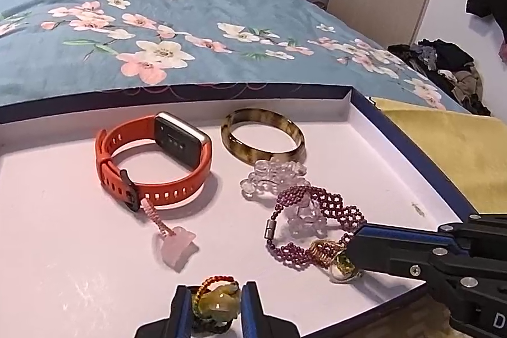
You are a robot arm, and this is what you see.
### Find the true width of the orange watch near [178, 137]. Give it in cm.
Somewhere near 6.6 cm.

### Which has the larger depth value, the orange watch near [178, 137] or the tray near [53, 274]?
It would be the orange watch.

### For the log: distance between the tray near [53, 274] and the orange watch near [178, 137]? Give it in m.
Around 0.109 m.

